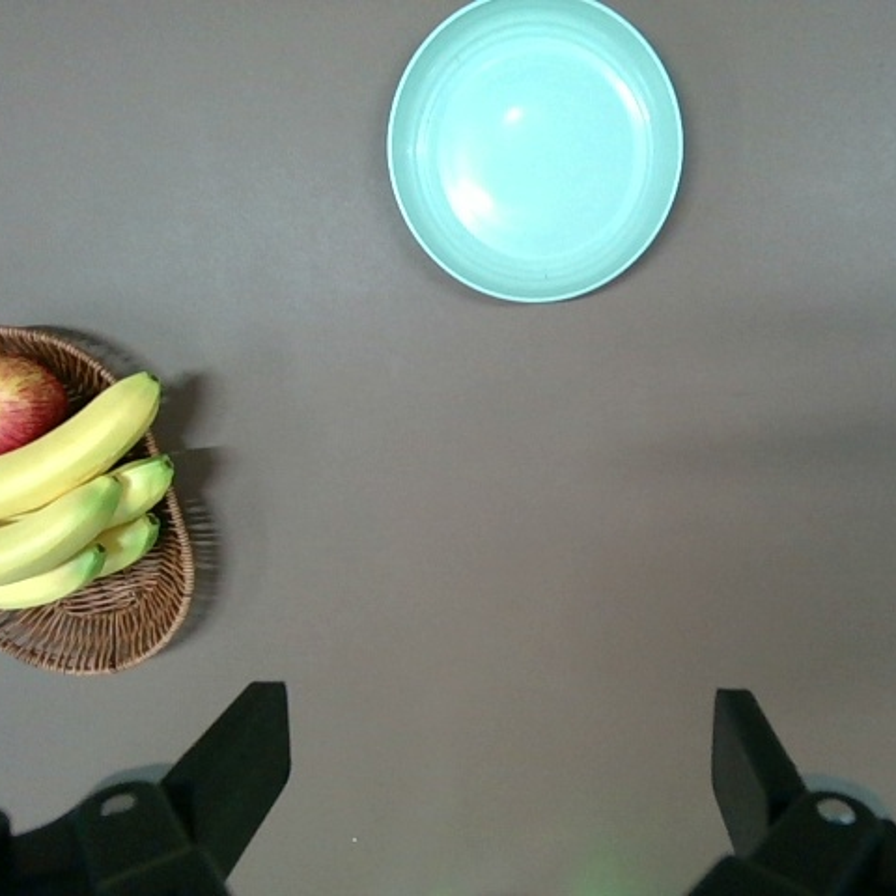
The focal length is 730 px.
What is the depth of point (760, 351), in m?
0.542
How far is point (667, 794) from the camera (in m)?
0.640
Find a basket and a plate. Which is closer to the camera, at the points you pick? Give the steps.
Basket: pixel (120, 620), depth: about 59.1 cm
Plate: pixel (534, 122), depth: about 49.9 cm
Comparison: 49.9 < 59.1
Closer to the camera: plate
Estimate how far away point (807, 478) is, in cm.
56.6
